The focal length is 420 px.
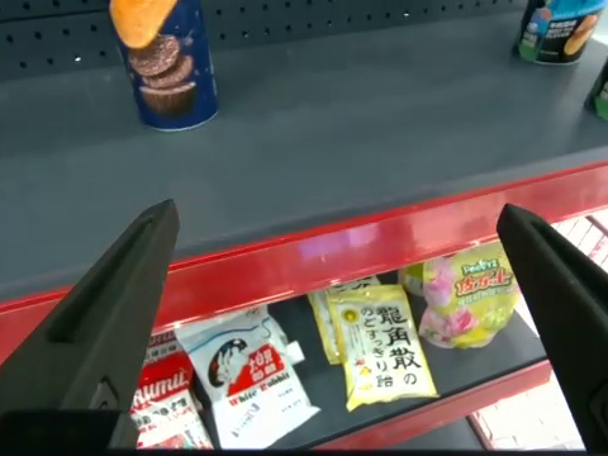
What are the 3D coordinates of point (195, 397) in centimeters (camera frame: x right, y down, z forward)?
(-15.5, 24.2, 59.0)

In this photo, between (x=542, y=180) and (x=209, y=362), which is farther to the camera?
(x=209, y=362)

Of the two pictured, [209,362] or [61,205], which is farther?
[209,362]

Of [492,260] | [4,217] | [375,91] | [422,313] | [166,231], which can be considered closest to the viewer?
[166,231]

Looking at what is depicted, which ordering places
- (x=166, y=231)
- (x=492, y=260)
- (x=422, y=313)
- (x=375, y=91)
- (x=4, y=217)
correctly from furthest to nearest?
(x=422, y=313) > (x=492, y=260) > (x=375, y=91) > (x=4, y=217) > (x=166, y=231)

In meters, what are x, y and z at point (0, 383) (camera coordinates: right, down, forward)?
(-0.050, 0.026, 0.068)

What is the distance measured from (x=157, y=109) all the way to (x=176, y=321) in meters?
0.177

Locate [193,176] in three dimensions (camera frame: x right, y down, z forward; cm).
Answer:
(-7.9, -3.6, 29.7)

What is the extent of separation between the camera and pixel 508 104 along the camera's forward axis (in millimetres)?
357

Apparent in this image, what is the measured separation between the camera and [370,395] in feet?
1.914

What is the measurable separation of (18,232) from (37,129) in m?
0.138

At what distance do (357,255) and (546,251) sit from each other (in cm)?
16.4

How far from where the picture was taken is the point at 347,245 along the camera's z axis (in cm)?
25.9

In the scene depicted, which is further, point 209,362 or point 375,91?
point 209,362

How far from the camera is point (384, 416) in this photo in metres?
0.581

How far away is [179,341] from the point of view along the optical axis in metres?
0.609

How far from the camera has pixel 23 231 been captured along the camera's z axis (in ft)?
0.860

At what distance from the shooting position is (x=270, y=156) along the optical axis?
12.27 inches

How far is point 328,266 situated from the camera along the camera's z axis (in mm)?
259

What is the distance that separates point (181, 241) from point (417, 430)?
1.686 feet

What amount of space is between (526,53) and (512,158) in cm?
19.8

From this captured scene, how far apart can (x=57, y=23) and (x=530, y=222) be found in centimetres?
46.7

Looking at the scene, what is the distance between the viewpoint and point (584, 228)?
1.897 feet
